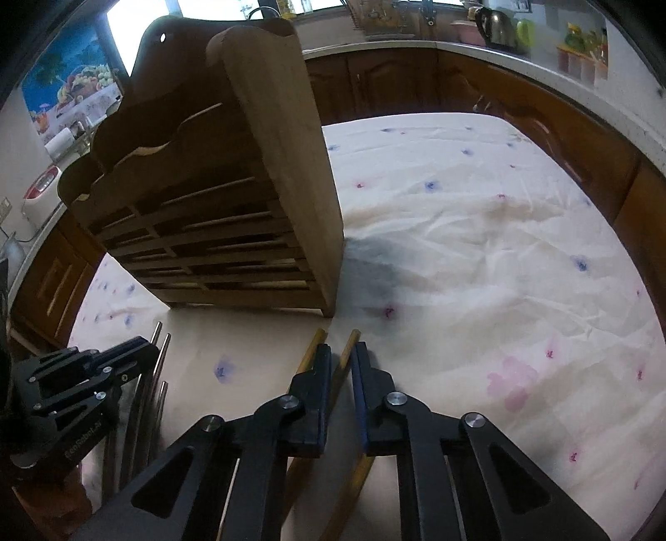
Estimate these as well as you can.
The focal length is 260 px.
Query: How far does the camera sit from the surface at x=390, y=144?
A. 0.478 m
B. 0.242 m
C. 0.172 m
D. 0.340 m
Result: B
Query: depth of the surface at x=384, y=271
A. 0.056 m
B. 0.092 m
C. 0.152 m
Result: C
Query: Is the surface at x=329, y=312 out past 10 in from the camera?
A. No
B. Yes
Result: A
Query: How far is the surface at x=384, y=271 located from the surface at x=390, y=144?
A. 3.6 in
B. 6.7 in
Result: B
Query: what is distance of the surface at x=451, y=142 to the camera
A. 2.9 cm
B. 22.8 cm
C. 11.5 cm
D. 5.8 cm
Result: B
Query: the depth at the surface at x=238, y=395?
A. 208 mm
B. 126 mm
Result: B
